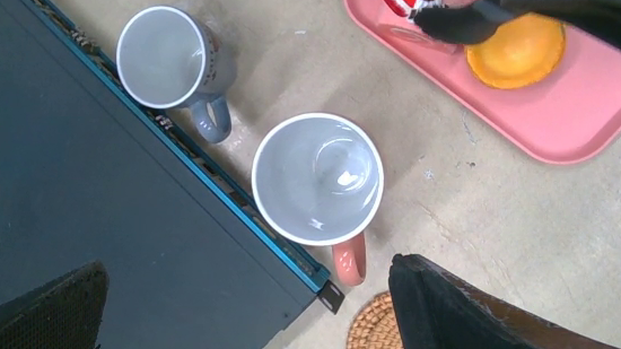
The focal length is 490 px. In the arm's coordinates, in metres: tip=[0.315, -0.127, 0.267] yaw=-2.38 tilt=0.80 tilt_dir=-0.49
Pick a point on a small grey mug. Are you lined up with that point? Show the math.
Small grey mug: at (173, 58)
Going straight down, the gripper lands at: (352, 203)
Offset right in the picture ≈ -0.127 m
Offset up in the picture ≈ 0.097 m
Picture right, in the arm's axes = (cos(yaw), sin(yaw)) = (cos(-2.38), sin(-2.38)) = (-0.724, -0.690)
Picture up, in the arm's axes = (-sin(yaw), cos(yaw)) = (0.690, -0.724)
Move = offset right * picture right + offset up * picture up = -0.127 * (-0.724, -0.690) + 0.097 * (0.690, -0.724) = (0.159, 0.017) m
New position = tip + move = (0.315, -0.127) + (0.159, 0.017) = (0.474, -0.110) m
Distance to move = sqrt(0.159^2 + 0.017^2) = 0.160 m
Lined up (within 0.02 m)? 0.160 >= 0.02, so no
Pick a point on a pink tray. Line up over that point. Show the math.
Pink tray: at (561, 116)
Going straight down, the gripper lands at: (352, 203)
Offset right in the picture ≈ 0.134 m
Offset up in the picture ≈ 0.057 m
Picture right, in the arm's axes = (cos(yaw), sin(yaw)) = (cos(-2.38), sin(-2.38)) = (-0.724, -0.690)
Picture up, in the arm's axes = (-sin(yaw), cos(yaw)) = (0.690, -0.724)
Move = offset right * picture right + offset up * picture up = 0.134 * (-0.724, -0.690) + 0.057 * (0.690, -0.724) = (-0.058, -0.134) m
New position = tip + move = (0.315, -0.127) + (-0.058, -0.134) = (0.257, -0.261) m
Distance to move = sqrt((-0.058)^2 + (-0.134)^2) = 0.146 m
Lined up before the move (within 0.02 m)? 0.146 >= 0.02, so no
